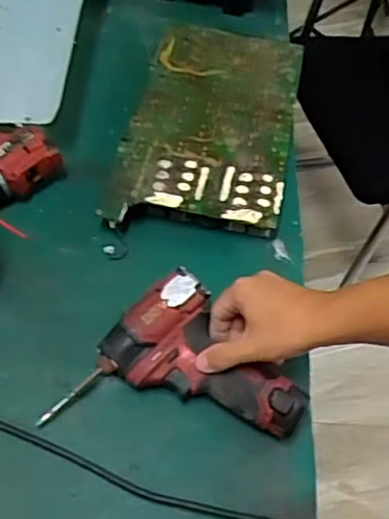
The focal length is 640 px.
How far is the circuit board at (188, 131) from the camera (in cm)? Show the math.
Endpoints: (211, 28), (183, 217)
True span ≈ 23.9 cm
Span in pixels = √((211 - 183)² + (217 - 28)²) = 191 px
Distance = focal length · true span / span in pixels = 640 · 23.9 / 191 = 80.1 cm
